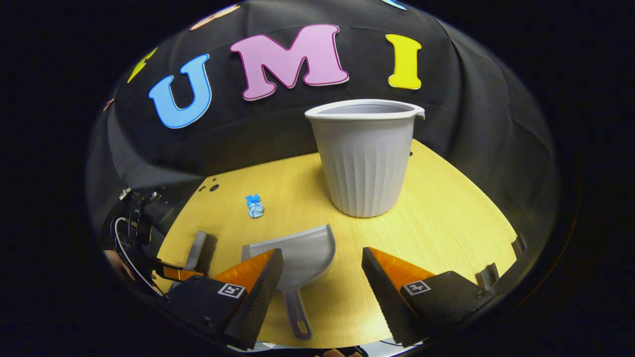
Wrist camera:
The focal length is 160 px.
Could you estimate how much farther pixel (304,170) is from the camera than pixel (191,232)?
20.9 centimetres.
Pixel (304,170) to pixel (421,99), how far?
60.7 centimetres.
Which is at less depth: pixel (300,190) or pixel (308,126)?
Pixel (300,190).
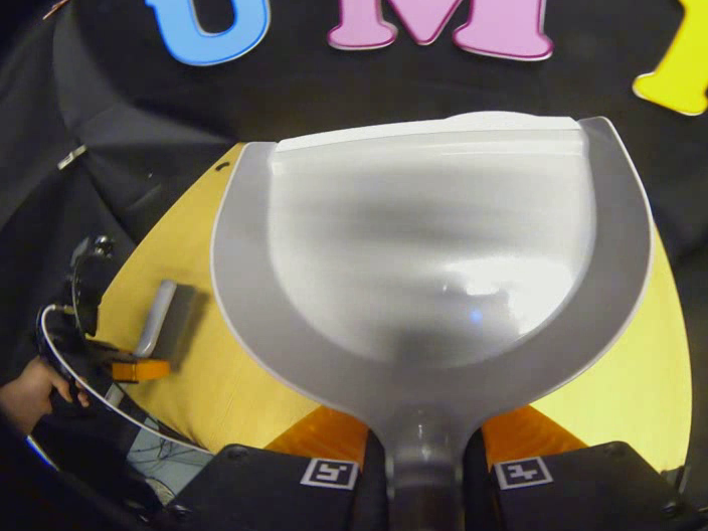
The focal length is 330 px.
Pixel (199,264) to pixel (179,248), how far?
5.8 centimetres.
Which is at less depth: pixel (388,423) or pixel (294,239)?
Pixel (388,423).
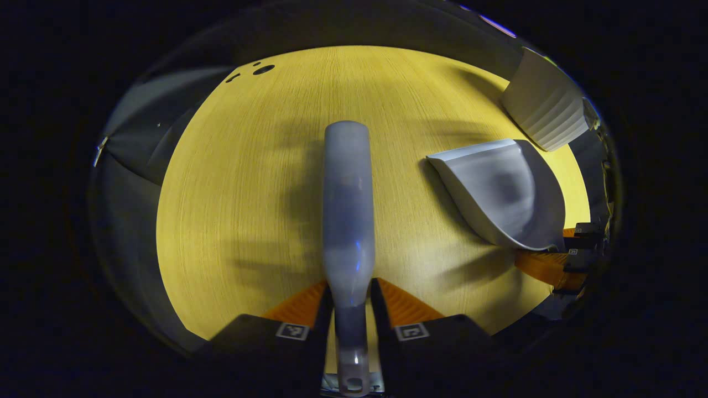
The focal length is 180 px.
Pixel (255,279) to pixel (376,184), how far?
18.3 centimetres.
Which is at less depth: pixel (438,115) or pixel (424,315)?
Pixel (424,315).
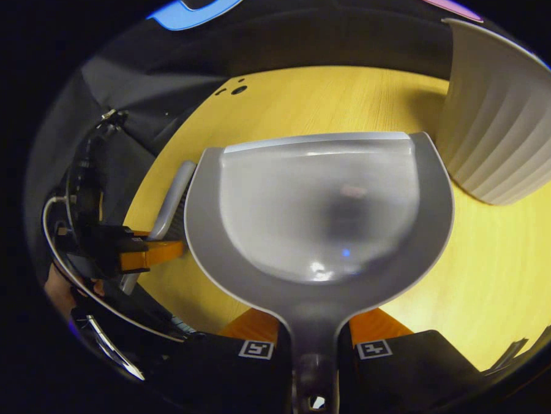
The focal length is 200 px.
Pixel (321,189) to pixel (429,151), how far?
10.5 centimetres.
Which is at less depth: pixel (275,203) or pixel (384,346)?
Pixel (384,346).
